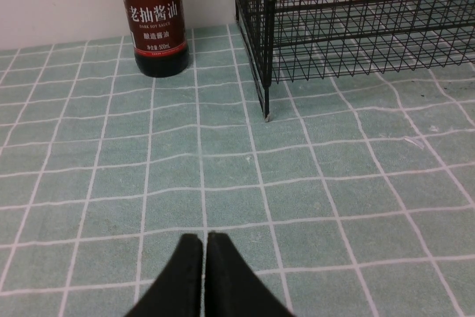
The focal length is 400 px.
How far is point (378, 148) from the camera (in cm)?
34.8
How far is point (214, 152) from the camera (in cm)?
36.3
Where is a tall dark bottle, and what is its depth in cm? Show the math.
Location: (155, 16)
Opposite edges: (133, 40), (185, 33)
Size in the image = √((185 − 133)² + (40 − 33)²) = 52 px
Physical size ≈ 6.0 cm
Distance = focal length × physical size / size in the image = 400 × 6.0 / 52 = 46.2 cm
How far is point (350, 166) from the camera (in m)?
0.34
